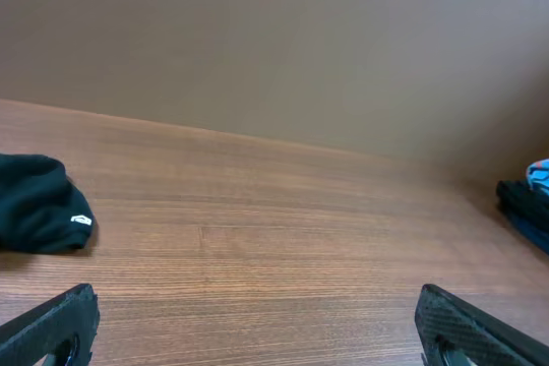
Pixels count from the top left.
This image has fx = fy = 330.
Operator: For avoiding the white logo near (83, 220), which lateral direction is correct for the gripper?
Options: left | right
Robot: right
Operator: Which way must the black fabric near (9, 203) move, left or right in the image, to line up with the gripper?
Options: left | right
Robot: right
